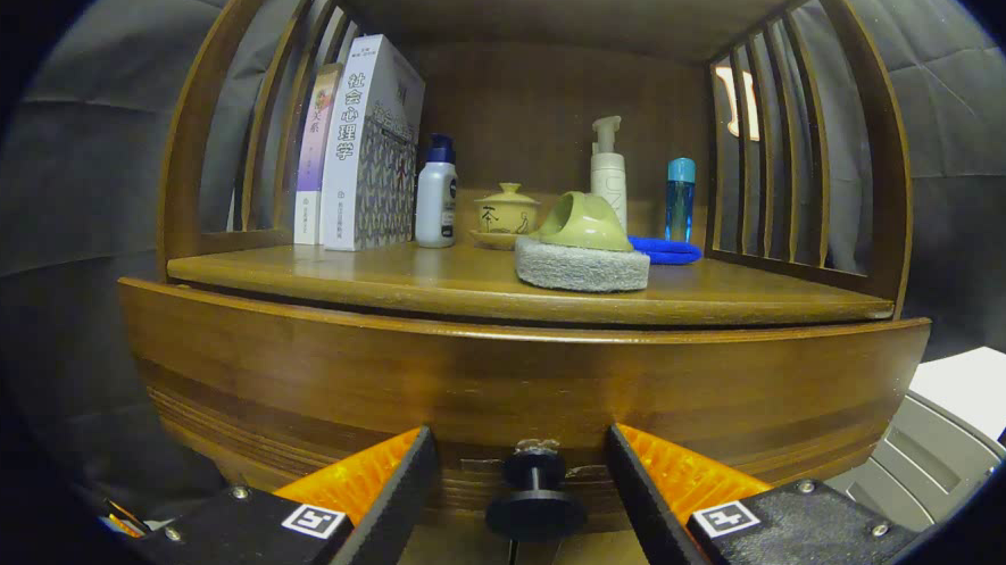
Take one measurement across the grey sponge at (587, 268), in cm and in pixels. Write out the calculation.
Physical size ≈ 7.2 cm
Opposite edges: (515, 258), (647, 277)
Apparent size = √((647 - 515)² + (277 - 258)²) = 133 px
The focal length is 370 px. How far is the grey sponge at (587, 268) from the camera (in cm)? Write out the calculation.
Distance from the camera = focal length · physical size / apparent size = 370 · 7.2 / 133 = 20.0 cm
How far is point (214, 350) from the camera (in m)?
0.144
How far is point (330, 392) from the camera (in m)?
0.145
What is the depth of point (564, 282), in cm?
18.9
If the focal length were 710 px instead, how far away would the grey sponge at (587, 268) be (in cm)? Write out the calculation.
Distance from the camera = focal length · physical size / apparent size = 710 · 7.2 / 133 = 38.4 cm
